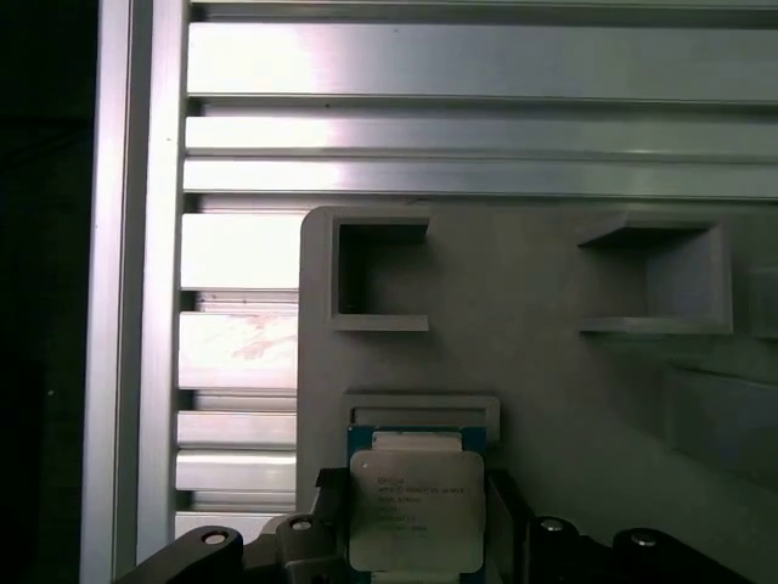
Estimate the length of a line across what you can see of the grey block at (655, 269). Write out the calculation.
Physical size ~ 3.8 cm
Opposite edges: (655, 214), (655, 333)
Size in pixels = 333 - 214 = 119 px
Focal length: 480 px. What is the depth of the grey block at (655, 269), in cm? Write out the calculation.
Depth = focal length * physical size / size in pixels = 480 * 3.8 / 119 = 15.3 cm
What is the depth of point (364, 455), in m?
0.150
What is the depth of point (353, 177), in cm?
19.7
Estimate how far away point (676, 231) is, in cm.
15.6
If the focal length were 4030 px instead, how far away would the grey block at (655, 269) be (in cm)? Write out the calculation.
Depth = focal length * physical size / size in pixels = 4030 * 3.8 / 119 = 128.7 cm
